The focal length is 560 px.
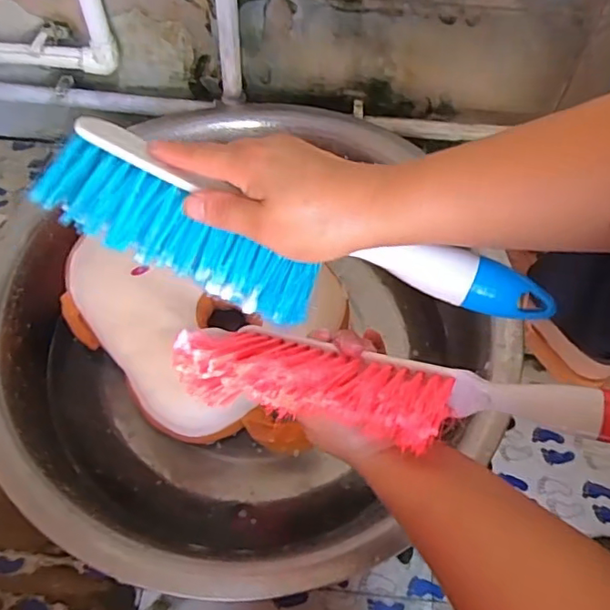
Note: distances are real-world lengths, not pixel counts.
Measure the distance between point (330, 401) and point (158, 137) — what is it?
19.82 inches

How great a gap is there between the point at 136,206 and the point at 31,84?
0.606 meters

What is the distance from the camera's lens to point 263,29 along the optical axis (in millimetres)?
722

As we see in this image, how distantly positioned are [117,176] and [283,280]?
0.391ft

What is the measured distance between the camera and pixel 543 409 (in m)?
0.351

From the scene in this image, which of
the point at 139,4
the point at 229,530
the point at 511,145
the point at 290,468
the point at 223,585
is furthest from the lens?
the point at 139,4

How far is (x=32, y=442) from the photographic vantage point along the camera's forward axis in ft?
1.738

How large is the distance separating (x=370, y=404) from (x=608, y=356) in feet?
1.389

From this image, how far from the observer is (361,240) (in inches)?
11.56

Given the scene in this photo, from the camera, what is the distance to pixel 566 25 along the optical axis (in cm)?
67.8

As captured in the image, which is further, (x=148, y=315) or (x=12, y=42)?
(x=12, y=42)

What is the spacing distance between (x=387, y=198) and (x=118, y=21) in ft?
2.054

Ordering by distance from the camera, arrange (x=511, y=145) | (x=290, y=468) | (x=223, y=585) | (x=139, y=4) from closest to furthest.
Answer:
(x=511, y=145) → (x=223, y=585) → (x=290, y=468) → (x=139, y=4)

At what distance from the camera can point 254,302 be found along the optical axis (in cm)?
34.6

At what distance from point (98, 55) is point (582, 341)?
70.1cm

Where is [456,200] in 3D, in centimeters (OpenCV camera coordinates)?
(7.6, -5.2, 28.0)

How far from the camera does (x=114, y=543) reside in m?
0.473

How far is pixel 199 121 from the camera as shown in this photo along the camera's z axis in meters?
0.722

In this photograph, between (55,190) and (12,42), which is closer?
(55,190)

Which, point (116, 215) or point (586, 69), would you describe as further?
point (586, 69)

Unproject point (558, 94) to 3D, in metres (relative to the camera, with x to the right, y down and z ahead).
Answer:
(0.343, -0.285, 0.753)

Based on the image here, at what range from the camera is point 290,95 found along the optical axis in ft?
2.620

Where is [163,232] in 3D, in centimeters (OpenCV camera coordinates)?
(-8.7, -4.4, 34.2)
